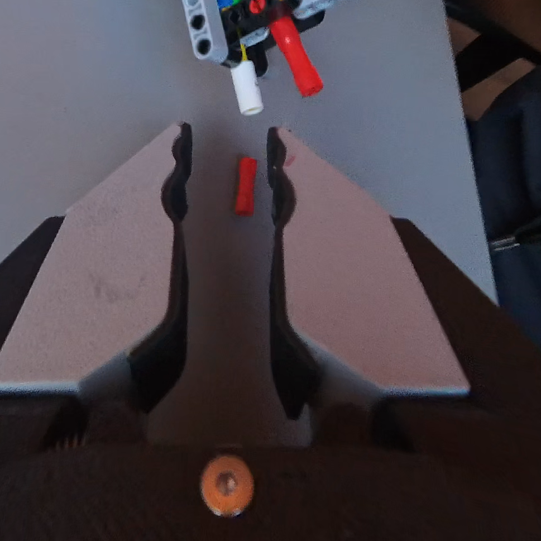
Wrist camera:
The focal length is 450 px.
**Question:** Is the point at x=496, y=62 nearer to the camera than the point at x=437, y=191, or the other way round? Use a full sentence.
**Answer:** Between the point at x=496, y=62 and the point at x=437, y=191, the nearer to the camera turns out to be the point at x=437, y=191.

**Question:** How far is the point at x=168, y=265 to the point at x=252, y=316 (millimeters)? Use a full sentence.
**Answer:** Taking depth into account, the point at x=168, y=265 and the point at x=252, y=316 are 98 mm apart.

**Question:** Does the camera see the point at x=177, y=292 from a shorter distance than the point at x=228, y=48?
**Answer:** yep

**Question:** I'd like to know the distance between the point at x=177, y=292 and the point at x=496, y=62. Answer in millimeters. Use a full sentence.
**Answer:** The estimated distance from the point at x=496, y=62 to the point at x=177, y=292 is 570 mm.

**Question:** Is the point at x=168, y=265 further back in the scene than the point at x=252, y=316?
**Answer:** nope

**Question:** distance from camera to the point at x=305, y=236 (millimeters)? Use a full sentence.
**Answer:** The camera is separated from the point at x=305, y=236 by 92 mm.

